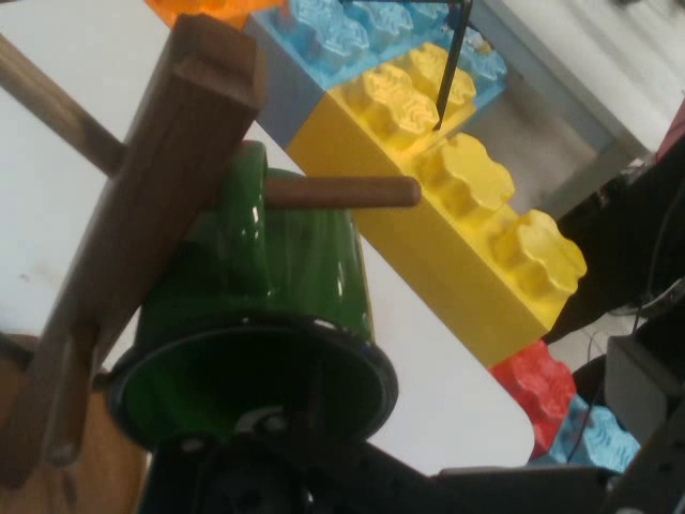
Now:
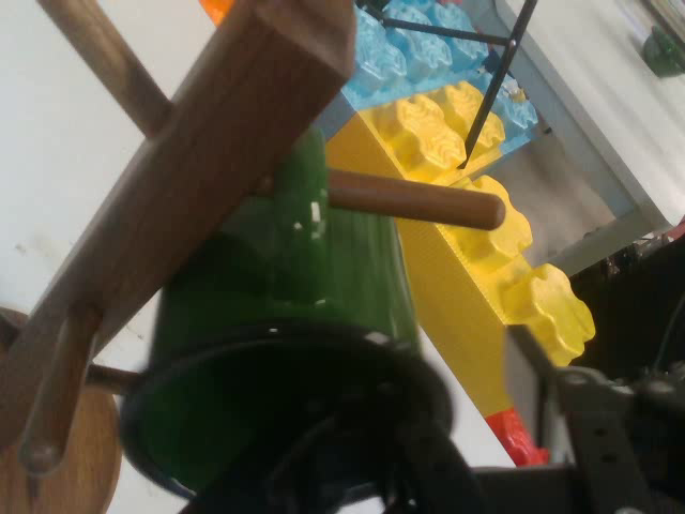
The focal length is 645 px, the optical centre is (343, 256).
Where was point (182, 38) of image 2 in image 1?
[142, 50]
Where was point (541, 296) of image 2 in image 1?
[529, 242]
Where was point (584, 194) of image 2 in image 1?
[570, 132]
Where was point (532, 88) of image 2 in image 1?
[497, 37]
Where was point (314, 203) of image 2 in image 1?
[254, 209]
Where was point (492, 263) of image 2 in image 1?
[478, 218]
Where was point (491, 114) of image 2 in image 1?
[458, 71]
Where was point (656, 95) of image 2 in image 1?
[625, 19]
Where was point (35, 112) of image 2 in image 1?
[15, 147]
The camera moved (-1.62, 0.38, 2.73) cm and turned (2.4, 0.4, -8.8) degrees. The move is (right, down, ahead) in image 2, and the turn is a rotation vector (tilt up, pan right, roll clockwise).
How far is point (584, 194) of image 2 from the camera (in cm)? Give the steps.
Same point in image 1: (570, 132)
Lens distortion: small
Without the rotation = (570, 132) rotated by (-2.4, -0.4, 8.8) degrees = (578, 195)
Shift in x = 578 − 584 = -6 px, too small to triangulate
Depth ≈ 236.7 cm
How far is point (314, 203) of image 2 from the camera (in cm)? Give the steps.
Same point in image 1: (254, 209)
Lens distortion: small
Without the rotation = (254, 209) rotated by (-2.4, -0.4, 8.8) degrees = (256, 223)
Shift in x = 256 − 314 = -58 px
Pixels from centre = 256 − 343 = -87 px
Depth = (focal length × move right − pixels from centre × move ahead) / shift = (645 × (-1.62) − (-87) × 2.73) / (-58) = (-1044.9 − (-237.51)) / (-58) = -807.39 / (-58) = 13.9 cm
